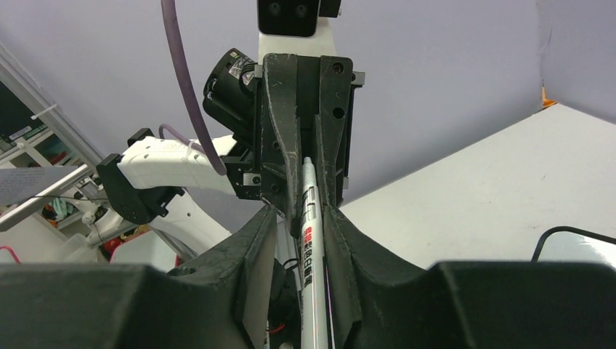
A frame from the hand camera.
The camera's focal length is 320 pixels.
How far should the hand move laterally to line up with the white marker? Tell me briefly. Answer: Probably 0.006 m right.
